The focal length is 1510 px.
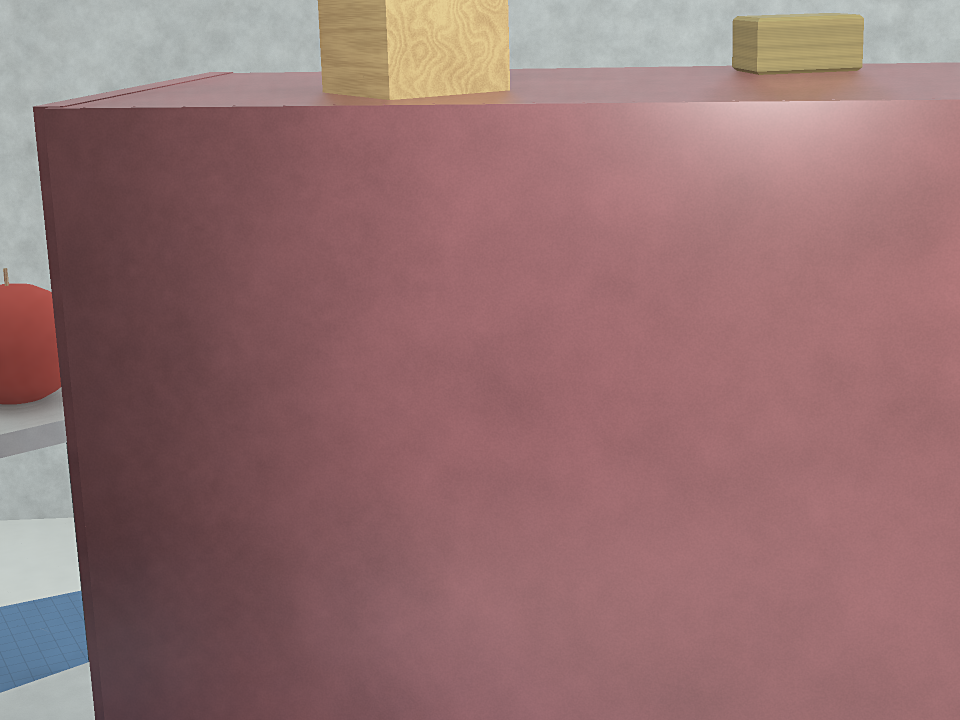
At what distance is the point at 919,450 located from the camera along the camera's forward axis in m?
0.527

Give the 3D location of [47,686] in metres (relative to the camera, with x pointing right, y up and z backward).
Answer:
(-0.300, -0.226, -1.047)

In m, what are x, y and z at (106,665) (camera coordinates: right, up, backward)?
(-0.153, -0.125, -0.618)

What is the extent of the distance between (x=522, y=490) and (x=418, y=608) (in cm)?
6.5

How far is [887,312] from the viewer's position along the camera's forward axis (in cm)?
51.8

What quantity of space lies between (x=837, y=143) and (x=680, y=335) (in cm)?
8.5

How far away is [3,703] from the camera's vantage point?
1.024 meters

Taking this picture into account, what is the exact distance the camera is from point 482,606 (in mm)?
577

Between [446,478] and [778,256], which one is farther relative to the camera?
[446,478]

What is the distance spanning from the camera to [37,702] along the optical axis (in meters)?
1.024

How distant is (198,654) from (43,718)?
17.61 inches

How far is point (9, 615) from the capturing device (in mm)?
1199

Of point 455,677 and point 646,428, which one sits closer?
point 646,428

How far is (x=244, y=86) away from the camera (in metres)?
0.643

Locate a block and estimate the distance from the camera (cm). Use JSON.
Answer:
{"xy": [797, 43], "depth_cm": 62.1}

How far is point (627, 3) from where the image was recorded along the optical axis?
3211 millimetres

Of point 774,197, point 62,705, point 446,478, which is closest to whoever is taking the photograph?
point 774,197

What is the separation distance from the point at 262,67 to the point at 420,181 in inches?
108.87
